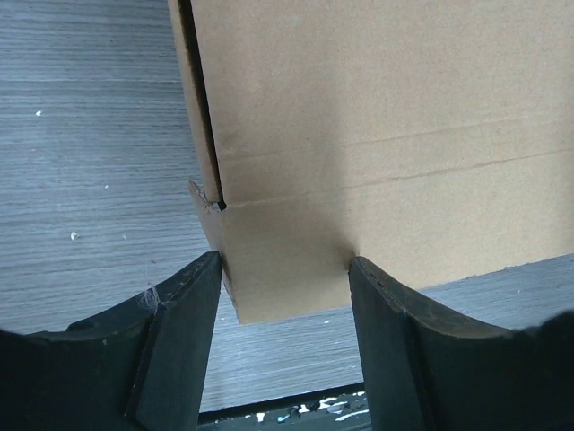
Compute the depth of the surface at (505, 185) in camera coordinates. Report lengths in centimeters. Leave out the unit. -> 15.3
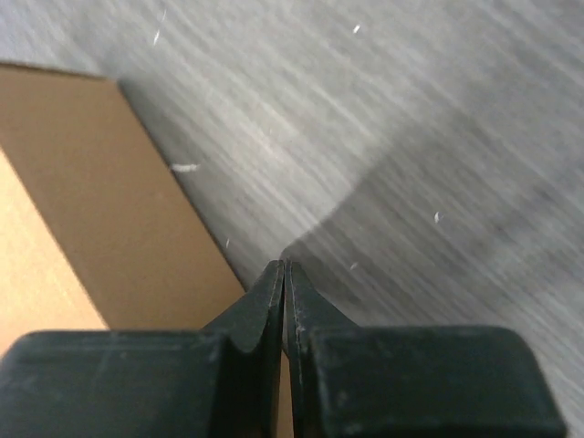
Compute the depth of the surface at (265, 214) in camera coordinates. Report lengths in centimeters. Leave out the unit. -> 15.0
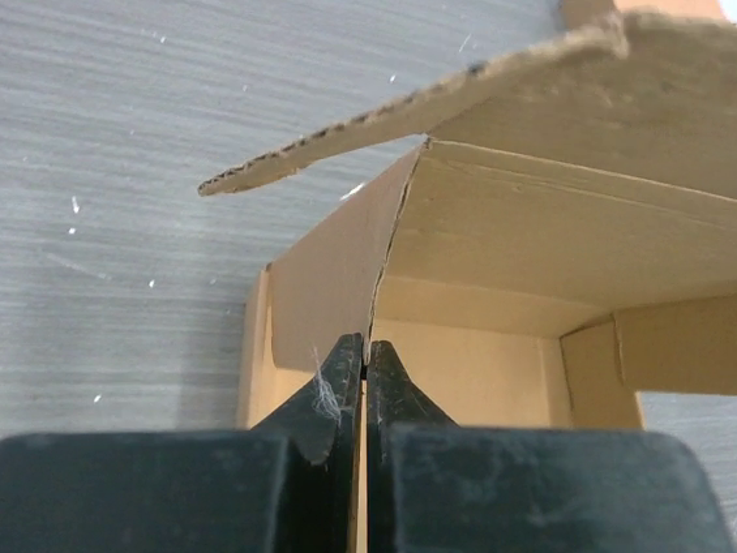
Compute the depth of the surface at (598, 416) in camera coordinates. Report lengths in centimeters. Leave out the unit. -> 36.0
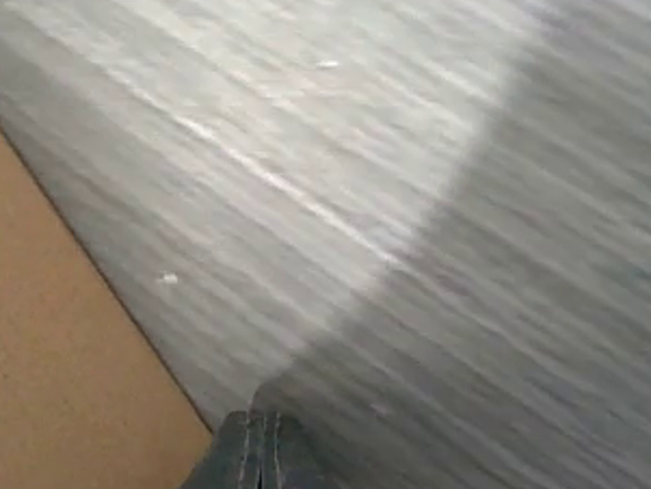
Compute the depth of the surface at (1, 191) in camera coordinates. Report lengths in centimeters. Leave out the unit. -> 14.9
